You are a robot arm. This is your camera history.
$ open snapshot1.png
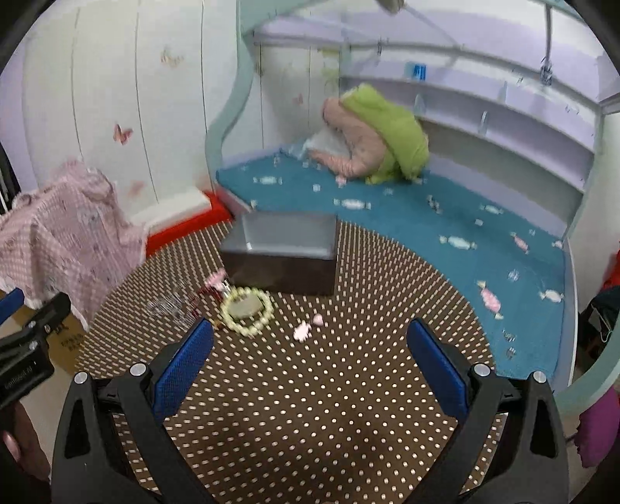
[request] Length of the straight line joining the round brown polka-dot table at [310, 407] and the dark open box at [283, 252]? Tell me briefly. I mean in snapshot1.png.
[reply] ~6.7 inches
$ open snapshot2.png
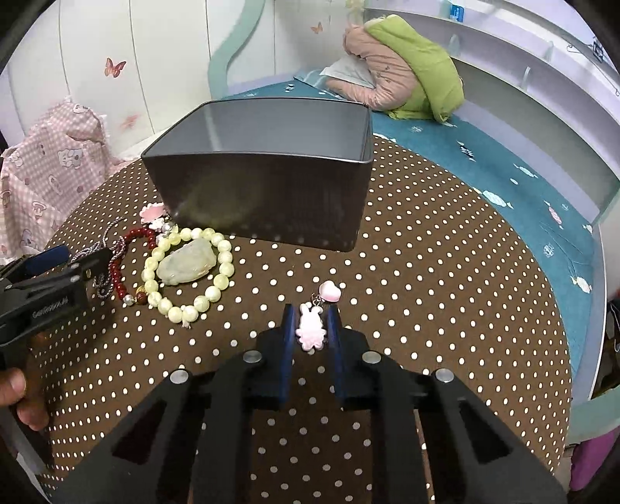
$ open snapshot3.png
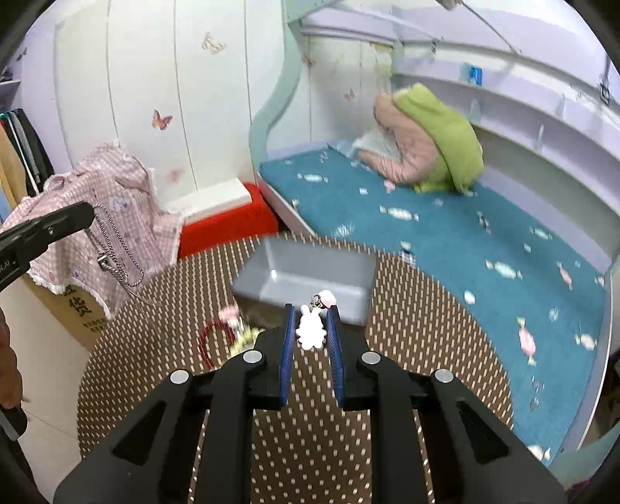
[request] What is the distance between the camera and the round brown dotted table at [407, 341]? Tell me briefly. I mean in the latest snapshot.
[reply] 9.9 inches from the camera.
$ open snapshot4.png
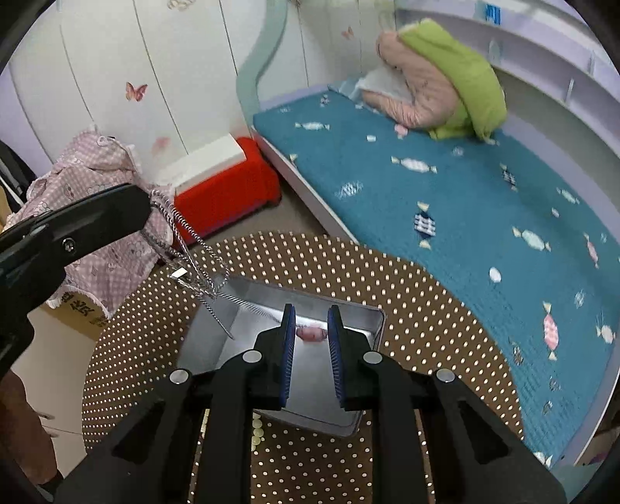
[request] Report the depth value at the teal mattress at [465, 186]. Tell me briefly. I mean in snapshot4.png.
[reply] About 26.9 inches.
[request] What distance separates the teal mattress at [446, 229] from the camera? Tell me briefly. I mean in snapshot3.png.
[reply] Close to 34.3 inches.
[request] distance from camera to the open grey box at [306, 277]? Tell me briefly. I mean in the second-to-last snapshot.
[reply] Somewhere near 12.9 inches.
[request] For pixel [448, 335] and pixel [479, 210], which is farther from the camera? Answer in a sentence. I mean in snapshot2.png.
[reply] Pixel [479, 210] is more distant.
